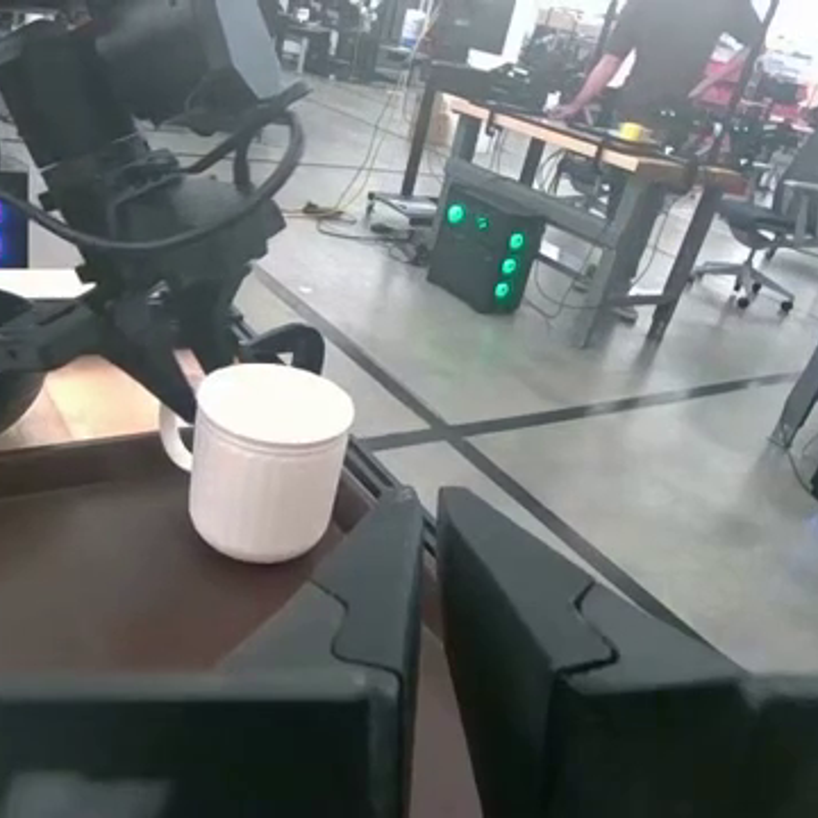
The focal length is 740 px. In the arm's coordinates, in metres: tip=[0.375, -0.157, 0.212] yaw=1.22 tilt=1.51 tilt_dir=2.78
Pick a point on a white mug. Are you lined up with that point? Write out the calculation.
White mug: pixel (278, 416)
Going straight down, the gripper lands: below the picture
Gap right in the picture ~ -0.035 m
Gap up in the picture ~ 0.263 m
Picture right, in the arm's axes = (cos(yaw), sin(yaw)) = (cos(1.22), sin(1.22)) = (0.344, 0.939)
Picture up, in the arm's axes = (-sin(yaw), cos(yaw)) = (-0.939, 0.344)
Move = gap right * picture right + gap up * picture up = -0.035 * (0.344, 0.939) + 0.263 * (-0.939, 0.344) = (-0.259, 0.058) m
New position = tip + move = (0.375, -0.157) + (-0.259, 0.058) = (0.116, -0.099) m
Length of the move = sqrt((-0.259)**2 + 0.058**2) = 0.265 m
Lined up (within 0.02 m)? 0.265 >= 0.02, so no
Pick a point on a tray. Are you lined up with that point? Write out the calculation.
Tray: pixel (14, 564)
Going straight down, the gripper lands: below the picture
Gap right in the picture ~ -0.156 m
Gap up in the picture ~ 0.223 m
Picture right, in the arm's axes = (cos(yaw), sin(yaw)) = (cos(1.22), sin(1.22)) = (0.344, 0.939)
Picture up, in the arm's axes = (-sin(yaw), cos(yaw)) = (-0.939, 0.344)
Move = gap right * picture right + gap up * picture up = -0.156 * (0.344, 0.939) + 0.223 * (-0.939, 0.344) = (-0.263, -0.070) m
New position = tip + move = (0.375, -0.157) + (-0.263, -0.070) = (0.112, -0.227) m
Length of the move = sqrt((-0.263)**2 + (-0.070)**2) = 0.272 m
Lined up (within 0.02 m)? 0.272 >= 0.02, so no
